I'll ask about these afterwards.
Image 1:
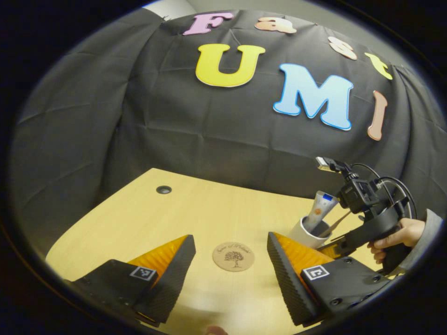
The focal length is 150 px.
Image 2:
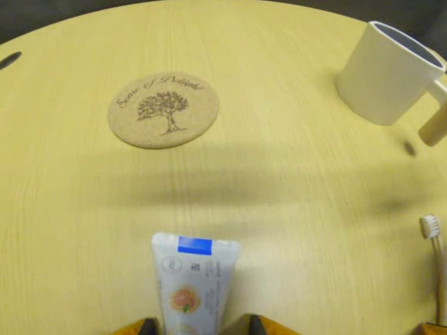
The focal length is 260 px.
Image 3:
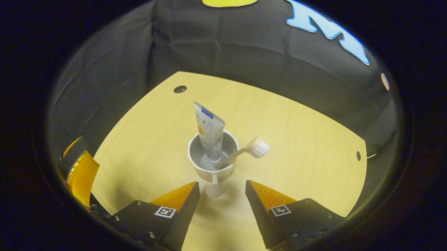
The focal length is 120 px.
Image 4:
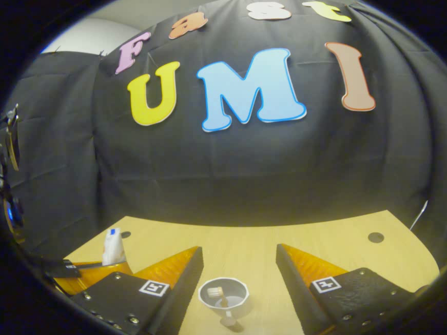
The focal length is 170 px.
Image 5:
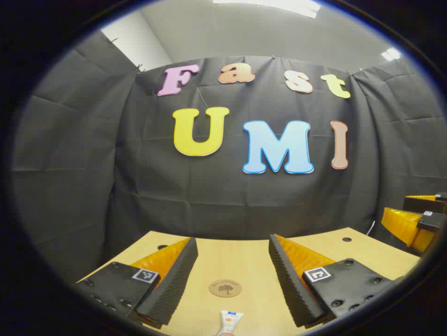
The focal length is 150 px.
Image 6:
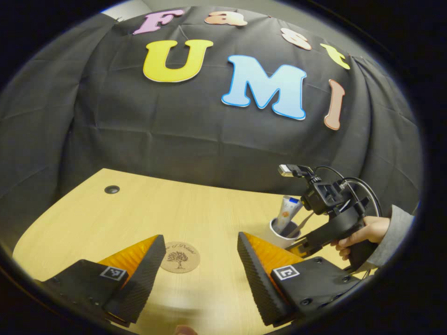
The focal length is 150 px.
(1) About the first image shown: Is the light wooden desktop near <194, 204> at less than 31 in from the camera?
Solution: yes
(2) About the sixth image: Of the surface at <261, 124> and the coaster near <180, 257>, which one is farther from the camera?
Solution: the surface at <261, 124>
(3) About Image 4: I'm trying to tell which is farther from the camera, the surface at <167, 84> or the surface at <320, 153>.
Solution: the surface at <167, 84>
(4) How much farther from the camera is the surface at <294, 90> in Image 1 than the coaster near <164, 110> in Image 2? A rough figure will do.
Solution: 15 in
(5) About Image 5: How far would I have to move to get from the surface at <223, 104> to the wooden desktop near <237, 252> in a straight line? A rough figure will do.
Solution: approximately 39 in
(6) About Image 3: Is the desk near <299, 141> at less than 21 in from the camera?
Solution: yes
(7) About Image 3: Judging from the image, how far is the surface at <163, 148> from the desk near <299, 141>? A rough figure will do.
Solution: approximately 17 in
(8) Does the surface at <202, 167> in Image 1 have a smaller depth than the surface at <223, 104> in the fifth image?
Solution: yes
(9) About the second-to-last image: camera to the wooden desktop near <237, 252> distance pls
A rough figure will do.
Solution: approximately 22 in
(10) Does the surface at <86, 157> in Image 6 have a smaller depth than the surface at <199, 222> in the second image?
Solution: no
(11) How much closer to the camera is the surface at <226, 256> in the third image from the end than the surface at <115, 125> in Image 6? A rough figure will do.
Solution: 8 in
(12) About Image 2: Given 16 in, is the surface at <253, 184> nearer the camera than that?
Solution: yes
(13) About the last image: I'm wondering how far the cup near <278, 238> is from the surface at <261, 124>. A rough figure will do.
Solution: approximately 23 in
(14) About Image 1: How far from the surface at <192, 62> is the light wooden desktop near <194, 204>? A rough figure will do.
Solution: approximately 34 in
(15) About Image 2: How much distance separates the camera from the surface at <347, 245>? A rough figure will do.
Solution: approximately 7 in
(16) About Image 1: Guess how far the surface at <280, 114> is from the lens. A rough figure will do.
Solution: approximately 26 in
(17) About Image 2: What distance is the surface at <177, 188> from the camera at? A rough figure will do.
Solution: approximately 7 in
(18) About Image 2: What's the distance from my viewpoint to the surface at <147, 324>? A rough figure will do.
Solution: approximately 5 in
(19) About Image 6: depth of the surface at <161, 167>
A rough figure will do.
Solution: approximately 28 in
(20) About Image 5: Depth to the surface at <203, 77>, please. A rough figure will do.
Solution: approximately 38 in
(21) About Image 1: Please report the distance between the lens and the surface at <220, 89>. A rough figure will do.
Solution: approximately 27 in
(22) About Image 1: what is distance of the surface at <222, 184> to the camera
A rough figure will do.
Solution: approximately 28 in
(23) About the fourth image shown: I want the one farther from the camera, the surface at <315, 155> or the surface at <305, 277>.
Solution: the surface at <315, 155>
